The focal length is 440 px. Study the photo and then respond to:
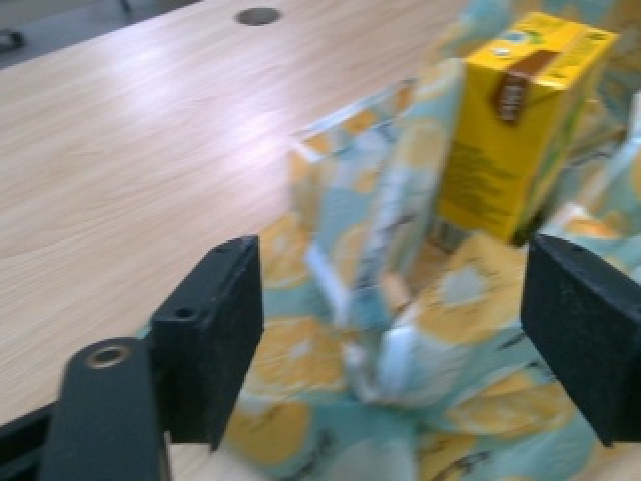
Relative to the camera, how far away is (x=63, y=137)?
0.335 meters

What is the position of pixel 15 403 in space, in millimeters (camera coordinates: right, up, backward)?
(-133, -72, -198)

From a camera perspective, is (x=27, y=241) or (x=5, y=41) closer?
(x=27, y=241)

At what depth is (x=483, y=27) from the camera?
23.7 centimetres

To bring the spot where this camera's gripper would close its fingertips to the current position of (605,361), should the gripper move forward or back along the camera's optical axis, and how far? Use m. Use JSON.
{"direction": "back", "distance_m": 0.043}

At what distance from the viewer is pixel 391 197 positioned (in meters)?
0.165

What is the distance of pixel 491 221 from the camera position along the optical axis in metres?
0.204

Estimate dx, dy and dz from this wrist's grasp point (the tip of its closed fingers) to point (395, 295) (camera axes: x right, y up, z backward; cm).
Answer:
(1.2, -1.4, -5.4)

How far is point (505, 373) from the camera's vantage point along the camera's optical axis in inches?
5.96

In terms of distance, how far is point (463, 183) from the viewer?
0.662 feet

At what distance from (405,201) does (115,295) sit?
0.162 m

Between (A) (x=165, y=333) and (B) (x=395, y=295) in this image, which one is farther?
(B) (x=395, y=295)

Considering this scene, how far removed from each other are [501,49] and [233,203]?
175 millimetres

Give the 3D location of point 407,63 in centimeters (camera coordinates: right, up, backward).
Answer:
(7.9, 16.0, -38.8)

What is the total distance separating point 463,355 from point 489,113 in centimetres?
9.7

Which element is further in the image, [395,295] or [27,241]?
[27,241]

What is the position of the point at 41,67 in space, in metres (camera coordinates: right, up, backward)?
(-0.256, 0.159, -0.415)

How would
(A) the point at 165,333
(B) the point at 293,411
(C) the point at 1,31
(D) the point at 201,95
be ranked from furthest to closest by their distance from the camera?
(C) the point at 1,31 > (D) the point at 201,95 > (B) the point at 293,411 > (A) the point at 165,333

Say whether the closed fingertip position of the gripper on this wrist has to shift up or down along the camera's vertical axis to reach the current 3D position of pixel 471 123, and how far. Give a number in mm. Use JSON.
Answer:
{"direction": "up", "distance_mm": 57}

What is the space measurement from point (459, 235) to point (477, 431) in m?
0.101

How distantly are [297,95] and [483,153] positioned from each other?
213 mm

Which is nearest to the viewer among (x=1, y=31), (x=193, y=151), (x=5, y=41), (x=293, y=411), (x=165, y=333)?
(x=165, y=333)

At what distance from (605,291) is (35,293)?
261 millimetres

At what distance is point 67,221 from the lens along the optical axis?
10.79 inches

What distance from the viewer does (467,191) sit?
7.99 inches

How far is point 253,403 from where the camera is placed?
0.166m

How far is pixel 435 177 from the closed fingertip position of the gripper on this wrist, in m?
0.071
